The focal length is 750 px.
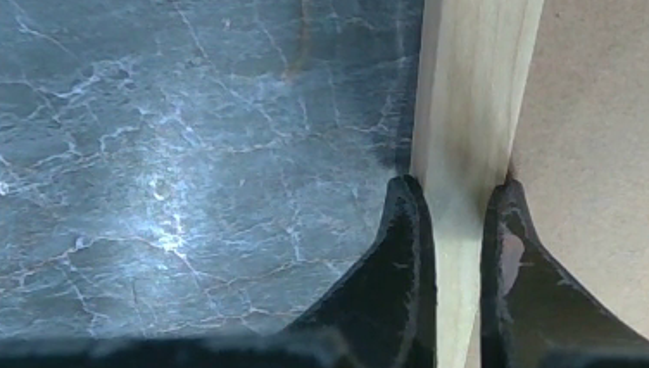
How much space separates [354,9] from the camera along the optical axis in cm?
12.2

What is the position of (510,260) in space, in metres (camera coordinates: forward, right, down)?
(0.098, 0.025, 0.010)

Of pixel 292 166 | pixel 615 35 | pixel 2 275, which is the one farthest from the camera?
pixel 2 275

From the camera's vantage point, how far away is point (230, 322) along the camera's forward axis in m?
0.19

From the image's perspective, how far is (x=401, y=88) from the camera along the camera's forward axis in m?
0.14

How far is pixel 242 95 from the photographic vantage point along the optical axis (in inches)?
5.38

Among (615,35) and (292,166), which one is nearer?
(615,35)

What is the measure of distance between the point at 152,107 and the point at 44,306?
6.8 centimetres

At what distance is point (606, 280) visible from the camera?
0.18m

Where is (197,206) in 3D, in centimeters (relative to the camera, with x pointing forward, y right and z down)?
(15.9, -2.5, 0.4)

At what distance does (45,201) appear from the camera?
15.7 cm

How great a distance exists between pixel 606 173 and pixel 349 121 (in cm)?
5.6

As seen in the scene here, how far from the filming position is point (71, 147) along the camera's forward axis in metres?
0.14

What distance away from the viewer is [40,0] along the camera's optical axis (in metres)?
0.12

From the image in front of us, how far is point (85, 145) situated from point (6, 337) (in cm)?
7.0

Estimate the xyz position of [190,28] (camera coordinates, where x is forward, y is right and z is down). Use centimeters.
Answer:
(12.5, -2.1, -2.5)

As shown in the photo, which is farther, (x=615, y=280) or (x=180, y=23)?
(x=615, y=280)

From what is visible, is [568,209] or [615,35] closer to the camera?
[615,35]

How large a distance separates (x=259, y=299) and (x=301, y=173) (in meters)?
0.05

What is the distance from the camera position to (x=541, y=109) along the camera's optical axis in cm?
13.7

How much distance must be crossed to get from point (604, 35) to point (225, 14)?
0.07 metres

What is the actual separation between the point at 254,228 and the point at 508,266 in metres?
0.08

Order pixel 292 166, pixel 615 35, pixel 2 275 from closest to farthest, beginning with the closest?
pixel 615 35 < pixel 292 166 < pixel 2 275
